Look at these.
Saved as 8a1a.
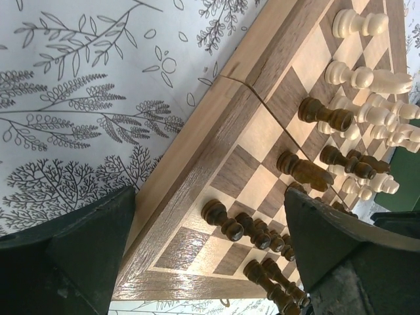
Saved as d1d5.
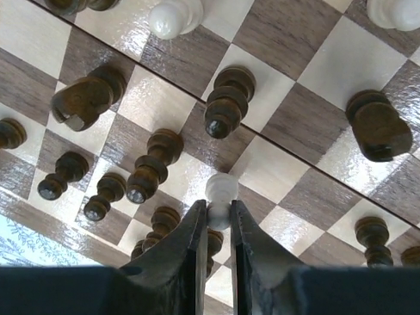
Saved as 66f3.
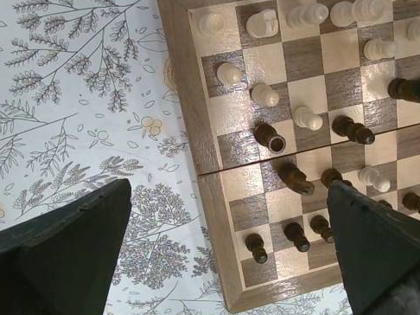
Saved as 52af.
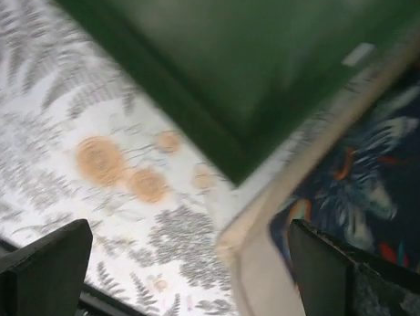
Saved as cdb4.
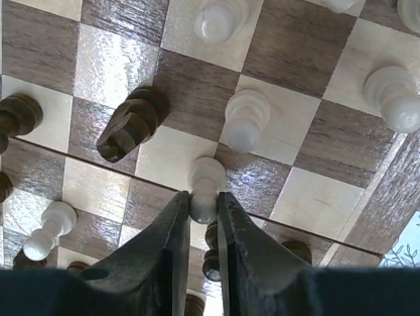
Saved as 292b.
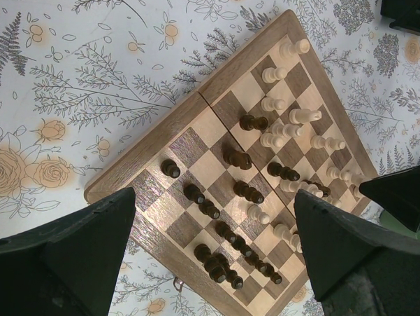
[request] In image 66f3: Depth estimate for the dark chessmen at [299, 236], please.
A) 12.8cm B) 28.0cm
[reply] B
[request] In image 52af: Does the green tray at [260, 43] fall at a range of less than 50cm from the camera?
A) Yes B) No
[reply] A
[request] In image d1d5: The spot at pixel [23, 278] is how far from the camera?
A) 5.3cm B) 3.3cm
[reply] B
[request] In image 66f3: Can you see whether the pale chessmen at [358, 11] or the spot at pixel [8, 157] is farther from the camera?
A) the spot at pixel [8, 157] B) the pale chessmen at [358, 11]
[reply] A
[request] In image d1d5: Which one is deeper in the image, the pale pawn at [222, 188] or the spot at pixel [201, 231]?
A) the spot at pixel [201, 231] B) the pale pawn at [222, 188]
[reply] B
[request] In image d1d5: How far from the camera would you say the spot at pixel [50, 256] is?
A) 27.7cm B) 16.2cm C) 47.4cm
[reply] A
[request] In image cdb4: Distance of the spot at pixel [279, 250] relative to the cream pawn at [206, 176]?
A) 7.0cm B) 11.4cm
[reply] A
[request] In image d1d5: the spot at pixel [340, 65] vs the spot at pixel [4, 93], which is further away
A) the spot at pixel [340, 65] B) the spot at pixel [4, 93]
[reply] B
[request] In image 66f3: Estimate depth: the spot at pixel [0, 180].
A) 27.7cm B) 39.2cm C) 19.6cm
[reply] A
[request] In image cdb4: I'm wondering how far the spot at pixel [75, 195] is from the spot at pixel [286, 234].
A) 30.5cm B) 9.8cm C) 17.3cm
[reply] B
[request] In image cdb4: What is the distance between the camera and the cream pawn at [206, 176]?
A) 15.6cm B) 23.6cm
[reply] A
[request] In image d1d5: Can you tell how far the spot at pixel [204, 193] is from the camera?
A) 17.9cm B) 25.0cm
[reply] A
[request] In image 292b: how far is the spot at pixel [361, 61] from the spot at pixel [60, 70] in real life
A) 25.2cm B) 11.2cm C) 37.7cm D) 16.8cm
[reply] C
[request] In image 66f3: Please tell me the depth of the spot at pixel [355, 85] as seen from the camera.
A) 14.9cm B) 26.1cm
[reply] B
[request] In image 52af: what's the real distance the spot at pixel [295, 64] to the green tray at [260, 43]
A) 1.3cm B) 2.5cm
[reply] B
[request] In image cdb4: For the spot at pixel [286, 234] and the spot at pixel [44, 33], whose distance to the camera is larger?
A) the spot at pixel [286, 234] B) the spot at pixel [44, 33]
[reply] A
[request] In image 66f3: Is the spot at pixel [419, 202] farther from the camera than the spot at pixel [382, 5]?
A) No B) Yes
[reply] B
